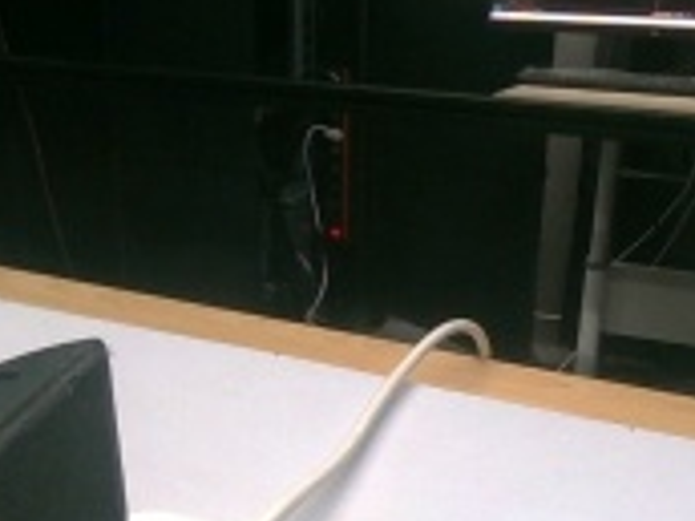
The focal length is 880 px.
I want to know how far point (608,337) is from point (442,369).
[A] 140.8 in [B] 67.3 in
[B] 67.3 in
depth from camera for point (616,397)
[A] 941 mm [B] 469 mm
[B] 469 mm
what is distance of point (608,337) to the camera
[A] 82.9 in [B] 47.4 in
[A] 82.9 in
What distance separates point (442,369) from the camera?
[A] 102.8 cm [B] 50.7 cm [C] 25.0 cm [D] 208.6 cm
[B] 50.7 cm
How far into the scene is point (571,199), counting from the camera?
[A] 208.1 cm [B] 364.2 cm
[A] 208.1 cm
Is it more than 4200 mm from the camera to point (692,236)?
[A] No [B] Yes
[A] No
